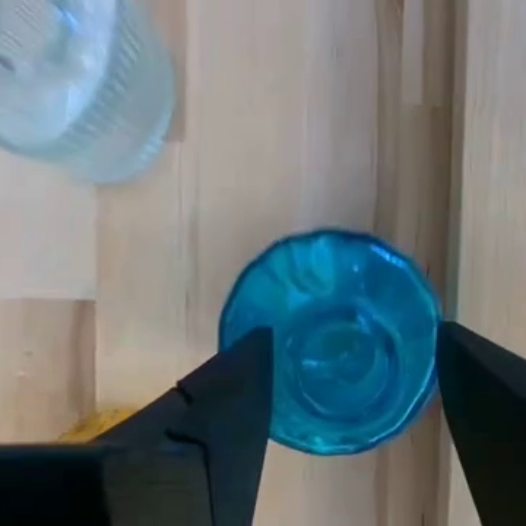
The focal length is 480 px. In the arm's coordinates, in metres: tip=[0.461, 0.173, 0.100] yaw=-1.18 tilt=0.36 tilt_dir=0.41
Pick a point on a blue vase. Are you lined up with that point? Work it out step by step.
Blue vase: at (332, 341)
Spot straight below the gripper: (356, 342)
Error right in the picture: about -0.005 m
Error up in the picture: about 0.000 m
Picture right, in the arm's axes = (cos(yaw), sin(yaw)) = (cos(-1.18), sin(-1.18)) = (0.381, -0.925)
Picture up, in the arm's axes = (-sin(yaw), cos(yaw)) = (0.925, 0.381)
Move = error right * picture right + error up * picture up = -0.005 * (0.381, -0.925) + 0.000 * (0.925, 0.381) = (-0.002, 0.005) m
Target = tip + move = (0.461, 0.173) + (-0.002, 0.005) = (0.459, 0.178) m
Distance to move = sqrt((-0.002)^2 + 0.005^2) = 0.005 m
Lined up (within 0.02 m)? 0.005 < 0.02, so yes
